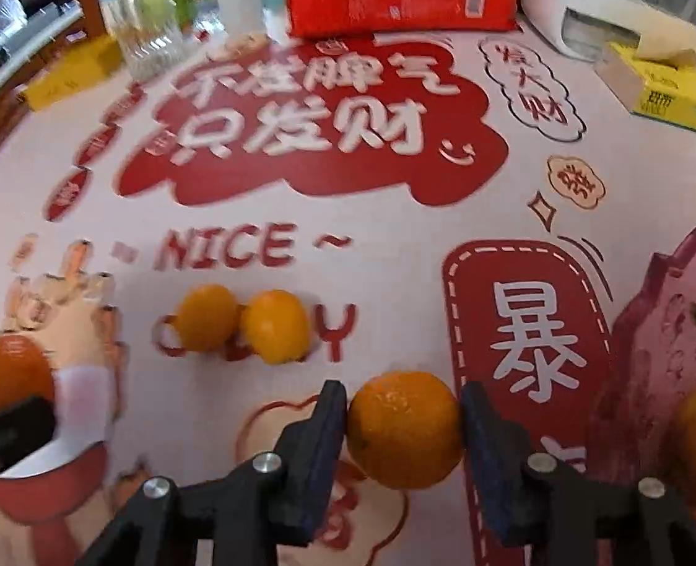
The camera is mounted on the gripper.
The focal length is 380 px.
d_depth(pixel (206, 308), pixel (564, 486))	11 cm
which farther pixel (254, 519) or pixel (212, 129)	pixel (212, 129)
range pixel (254, 519) to pixel (212, 129)	31 cm
front-most of pixel (655, 376), pixel (318, 472)	pixel (318, 472)
